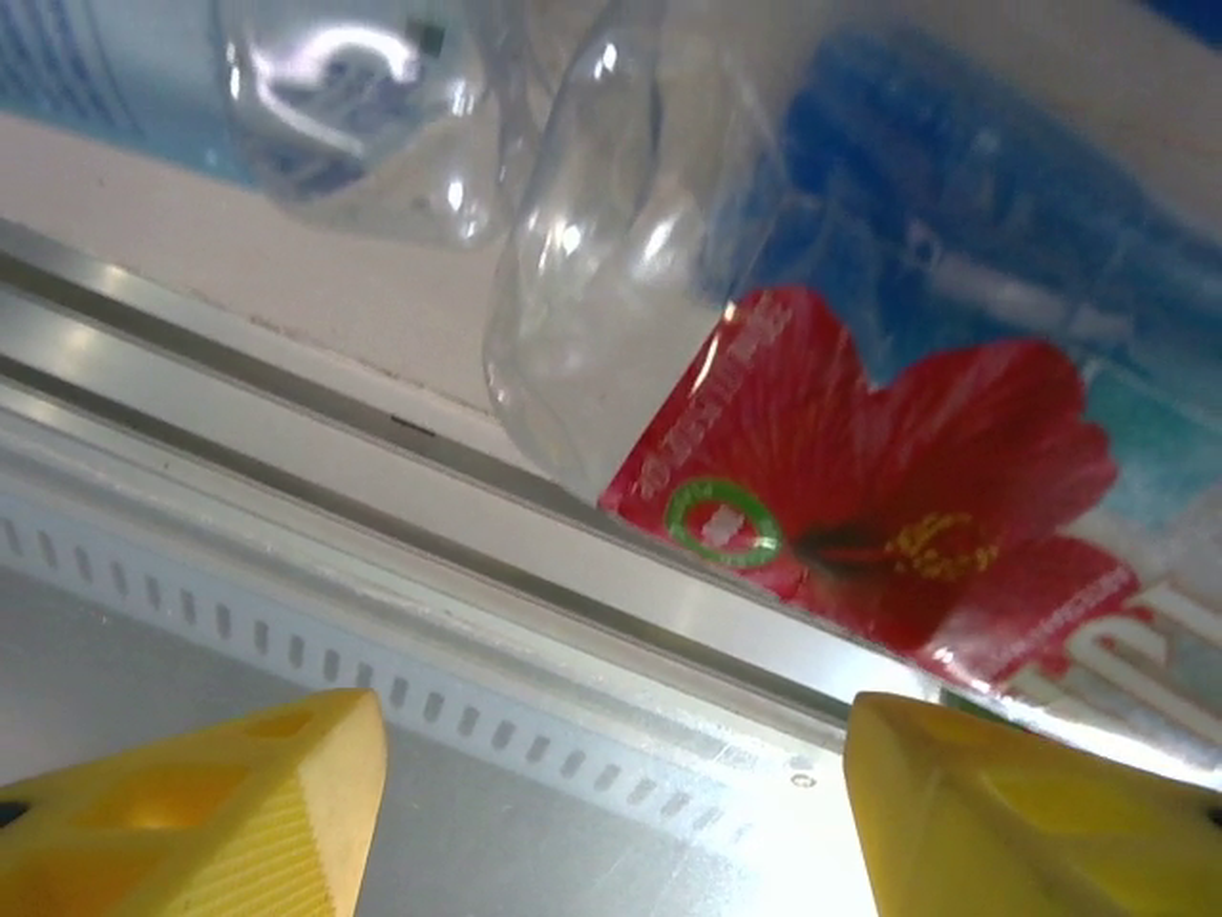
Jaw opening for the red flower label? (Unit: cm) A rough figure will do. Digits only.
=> 4
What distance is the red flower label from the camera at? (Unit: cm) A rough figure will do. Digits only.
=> 7
